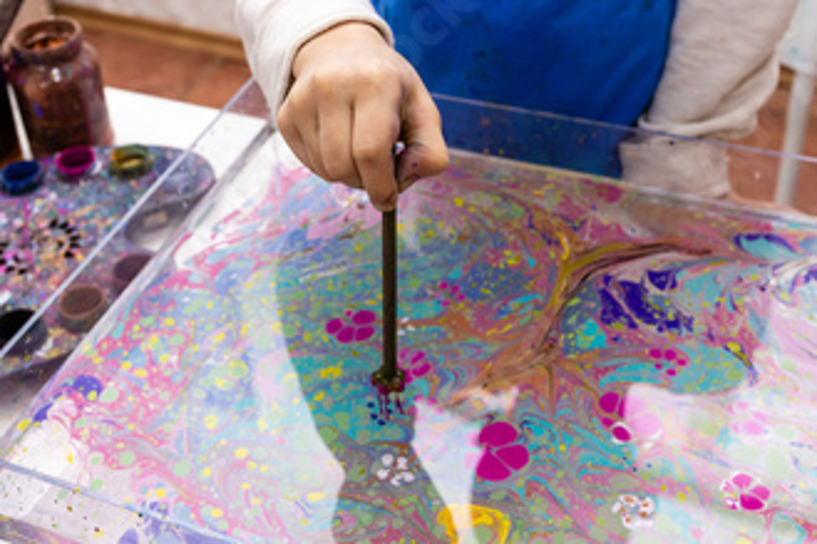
- depth of the metal stylus tool
A) 129.6 cm
B) 72.2 cm
- B)
